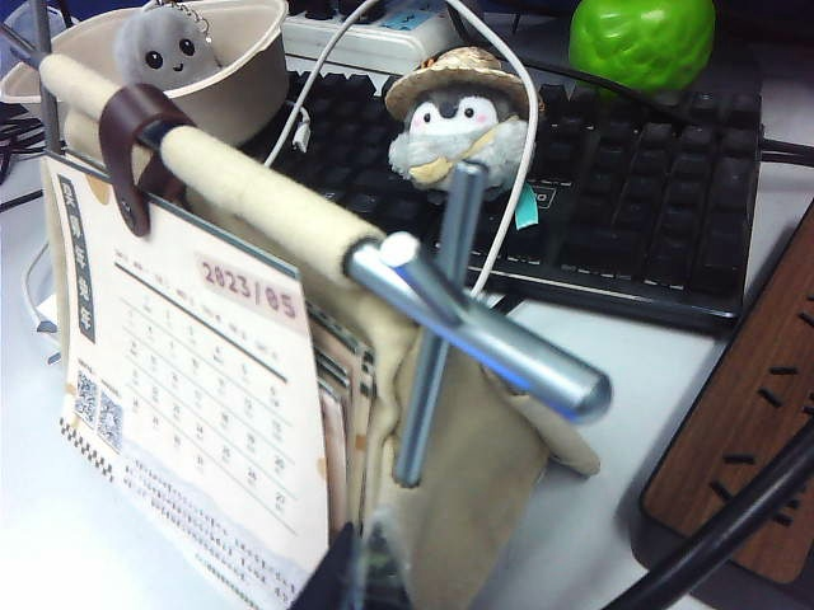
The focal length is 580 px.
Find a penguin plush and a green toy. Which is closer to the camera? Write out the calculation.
Penguin plush: at (458, 115), depth ≈ 25.8 cm
Green toy: at (639, 38), depth ≈ 31.5 cm
Compare the depths: 25.8 < 31.5
Answer: penguin plush
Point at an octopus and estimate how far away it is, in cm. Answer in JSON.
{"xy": [159, 52], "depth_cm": 33.4}
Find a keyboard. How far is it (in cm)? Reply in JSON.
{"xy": [636, 216], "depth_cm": 26.0}
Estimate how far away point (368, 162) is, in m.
0.325
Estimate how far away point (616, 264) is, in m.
0.252
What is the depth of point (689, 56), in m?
0.321
